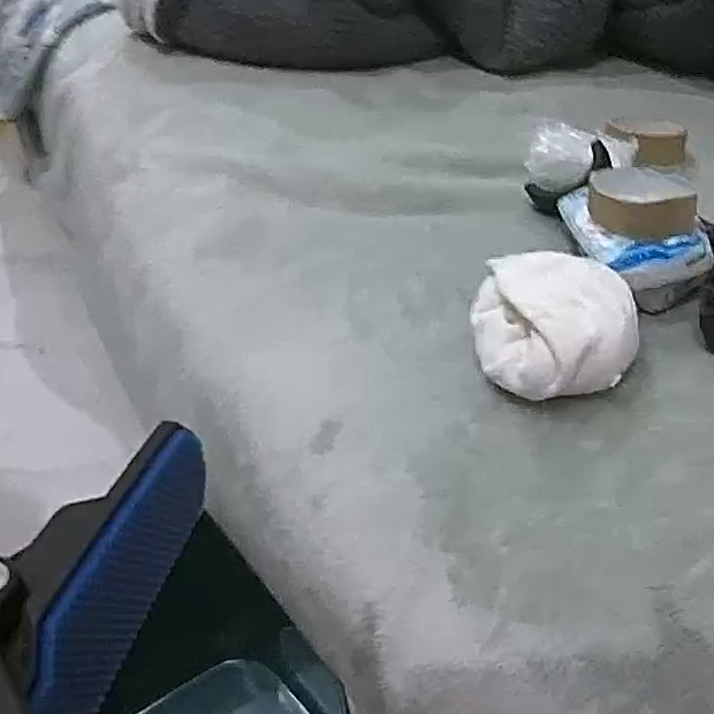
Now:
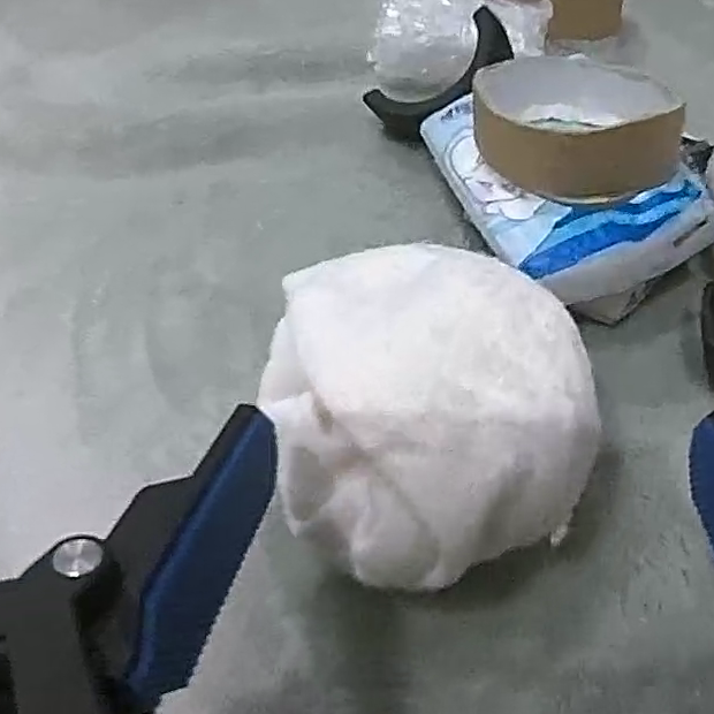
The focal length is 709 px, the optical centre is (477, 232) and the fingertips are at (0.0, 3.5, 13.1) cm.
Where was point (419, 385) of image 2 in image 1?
[556, 296]
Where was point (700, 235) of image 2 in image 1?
[702, 263]
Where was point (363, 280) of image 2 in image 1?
[530, 262]
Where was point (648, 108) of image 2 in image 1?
[678, 193]
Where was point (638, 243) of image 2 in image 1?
[667, 260]
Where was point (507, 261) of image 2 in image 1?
[600, 262]
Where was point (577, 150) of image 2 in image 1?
[640, 212]
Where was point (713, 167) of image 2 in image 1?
out of view
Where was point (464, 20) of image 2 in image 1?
[585, 147]
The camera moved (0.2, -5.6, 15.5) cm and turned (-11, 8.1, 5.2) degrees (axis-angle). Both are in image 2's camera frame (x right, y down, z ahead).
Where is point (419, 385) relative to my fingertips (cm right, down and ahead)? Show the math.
Match in image 1: (556, 296)
Lens distortion: small
Without the rotation = (556, 296) rotated by (11, -8.1, -5.2) degrees = (455, 157)
Disparity in y = 157 - 385 = -228 px
Pixels from centre = 157 - 232 = -75 px
Depth = (focal length * move down - pixels from centre * move ahead) / disparity = (709 * (-5.6) - (-75) * 15.5) / (-228) = (-3970.4 - (-1162.5)) / (-228) = -2807.9 / (-228) = 12.3 cm
Right of the camera = (x - centre x) * depth / focal length = (419 - 477) * 12.3 / 709 = -1.0 cm
Down from the camera = (y - centre y) * depth / focal length = (385 - 232) * 12.3 / 709 = 2.7 cm
From the fingertips = (right, down, depth) - fingertips = (-1.0, 2.7, 12.3) - (0.0, 3.5, 13.1) = (-1.0, -0.8, -0.8) cm
Would closing now pinch that exact spot? yes
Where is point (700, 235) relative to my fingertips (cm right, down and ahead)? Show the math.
Match in image 1: (702, 263)
Lens distortion: small
Without the rotation = (702, 263) rotated by (11, -8.1, -5.2) degrees = (593, 112)
Disparity in y = 112 - 235 = -123 px
Pixels from centre = 112 - 232 = -120 px
Depth = (focal length * move down - pixels from centre * move ahead) / disparity = (709 * (-5.6) - (-120) * 15.5) / (-123) = (-3970.4 - (-1860)) / (-123) = -2110.4 / (-123) = 17.2 cm
Right of the camera ≈ 5.6 cm
Down from the camera ≈ 0.1 cm
From the fingertips = (right, down, depth) - fingertips = (5.6, 0.1, 17.2) - (0.0, 3.5, 13.1) = (5.6, -3.4, 4.1) cm
Would closing now pinch that exact spot? no
